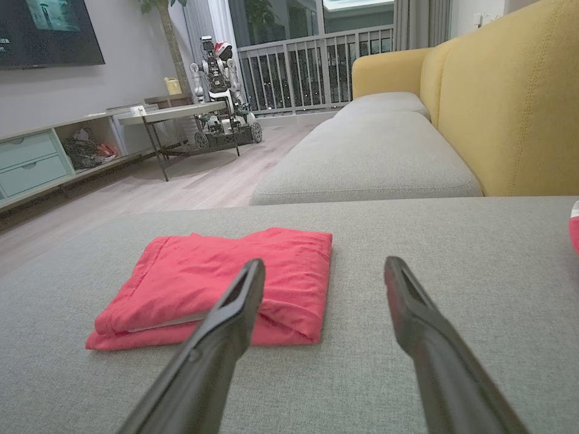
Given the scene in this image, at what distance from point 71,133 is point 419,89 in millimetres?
2798

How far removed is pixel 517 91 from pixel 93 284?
742 mm

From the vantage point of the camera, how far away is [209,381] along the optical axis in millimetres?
69

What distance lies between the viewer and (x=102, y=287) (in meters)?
0.389

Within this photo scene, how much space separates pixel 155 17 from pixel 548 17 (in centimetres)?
380.9

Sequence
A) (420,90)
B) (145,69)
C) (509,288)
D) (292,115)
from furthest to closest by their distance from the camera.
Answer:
(292,115)
(145,69)
(420,90)
(509,288)

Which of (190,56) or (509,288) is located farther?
(190,56)

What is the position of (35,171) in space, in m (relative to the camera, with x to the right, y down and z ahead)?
(-1.644, -0.296, 2.058)

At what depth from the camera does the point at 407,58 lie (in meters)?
2.302

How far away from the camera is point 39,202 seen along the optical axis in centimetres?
240.3

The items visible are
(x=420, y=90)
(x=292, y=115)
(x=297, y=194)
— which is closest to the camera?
(x=297, y=194)

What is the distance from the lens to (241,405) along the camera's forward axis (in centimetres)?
22.2

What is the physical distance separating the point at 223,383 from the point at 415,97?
7.536 feet

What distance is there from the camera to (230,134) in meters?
2.998

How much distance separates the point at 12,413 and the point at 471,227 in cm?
49.8

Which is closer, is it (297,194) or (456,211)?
(456,211)

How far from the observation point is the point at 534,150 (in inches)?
19.93

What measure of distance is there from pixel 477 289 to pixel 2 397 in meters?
0.442

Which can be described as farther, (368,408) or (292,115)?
(292,115)

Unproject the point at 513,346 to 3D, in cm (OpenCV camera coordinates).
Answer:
(17.0, 9.9, 20.9)

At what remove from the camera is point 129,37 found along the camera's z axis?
2987 mm

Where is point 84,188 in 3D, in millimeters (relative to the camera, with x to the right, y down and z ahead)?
(-1647, -231, 2552)

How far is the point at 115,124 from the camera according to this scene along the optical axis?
2.485 m
